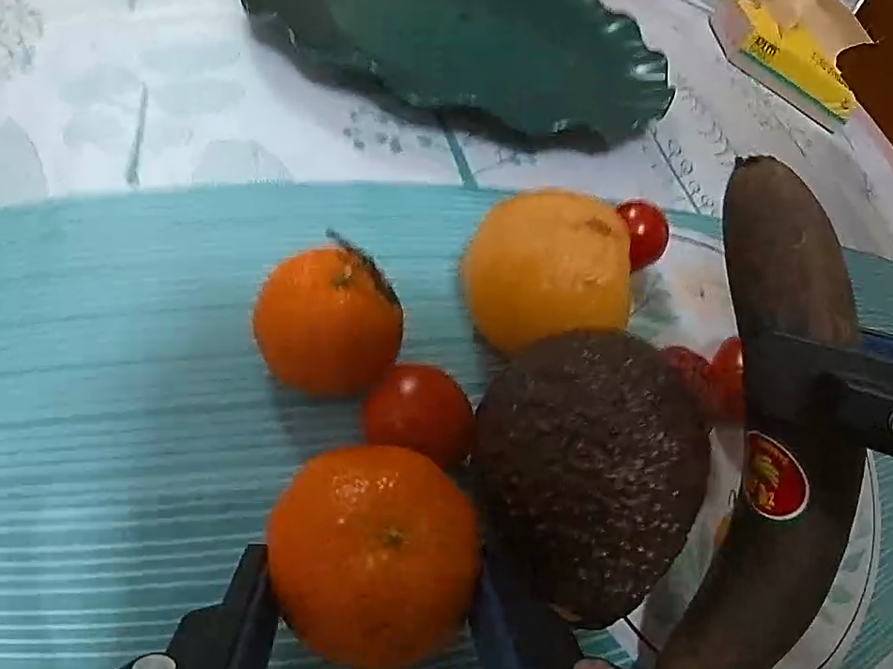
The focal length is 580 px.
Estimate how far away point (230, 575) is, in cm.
14.0
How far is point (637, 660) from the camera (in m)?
0.149
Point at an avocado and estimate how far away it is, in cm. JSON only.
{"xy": [594, 472], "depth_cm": 11.3}
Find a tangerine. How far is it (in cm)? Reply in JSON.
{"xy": [374, 556], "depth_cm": 10.1}
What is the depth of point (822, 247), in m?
0.092
